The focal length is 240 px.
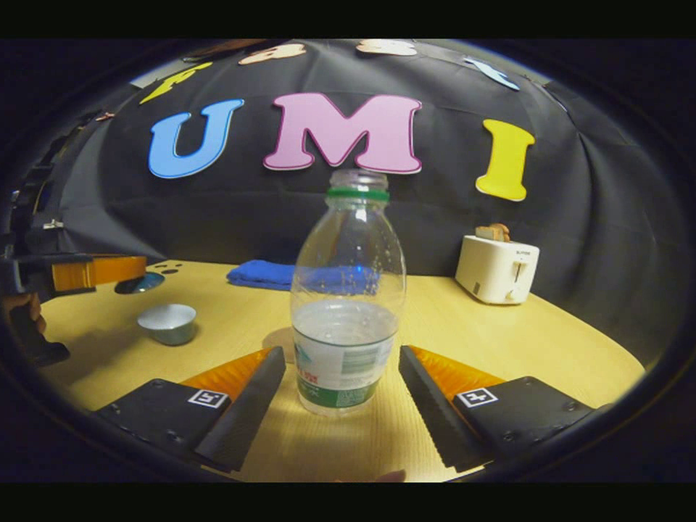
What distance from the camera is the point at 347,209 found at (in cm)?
13.5

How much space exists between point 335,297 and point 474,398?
0.301 feet

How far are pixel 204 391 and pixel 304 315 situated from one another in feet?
0.261

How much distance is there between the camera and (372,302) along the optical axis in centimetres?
13.2

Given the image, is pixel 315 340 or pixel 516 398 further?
pixel 315 340

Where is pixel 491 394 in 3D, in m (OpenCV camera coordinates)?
(0.060, 0.058, 0.068)

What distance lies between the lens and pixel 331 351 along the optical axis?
0.134m

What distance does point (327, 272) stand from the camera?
0.429 ft

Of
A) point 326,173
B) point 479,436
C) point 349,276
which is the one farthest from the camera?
point 326,173

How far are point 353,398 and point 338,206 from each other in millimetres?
152

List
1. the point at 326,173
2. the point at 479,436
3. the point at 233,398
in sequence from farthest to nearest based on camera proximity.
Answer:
the point at 326,173 > the point at 233,398 > the point at 479,436

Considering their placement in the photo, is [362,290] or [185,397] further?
[362,290]

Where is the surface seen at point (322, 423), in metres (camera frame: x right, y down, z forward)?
(-0.020, 0.155, 0.158)

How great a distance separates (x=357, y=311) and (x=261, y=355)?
0.066m

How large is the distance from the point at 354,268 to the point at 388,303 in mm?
31

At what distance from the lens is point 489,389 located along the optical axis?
0.073m

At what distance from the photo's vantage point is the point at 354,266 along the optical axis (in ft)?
0.424

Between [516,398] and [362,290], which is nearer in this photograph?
[516,398]

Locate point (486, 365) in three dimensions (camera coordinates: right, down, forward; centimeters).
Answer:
(19.7, 15.7, 26.0)

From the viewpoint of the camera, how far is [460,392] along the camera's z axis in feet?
0.264

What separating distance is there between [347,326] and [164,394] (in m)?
0.104

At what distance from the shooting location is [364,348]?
13.4 centimetres

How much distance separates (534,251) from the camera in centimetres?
45.5
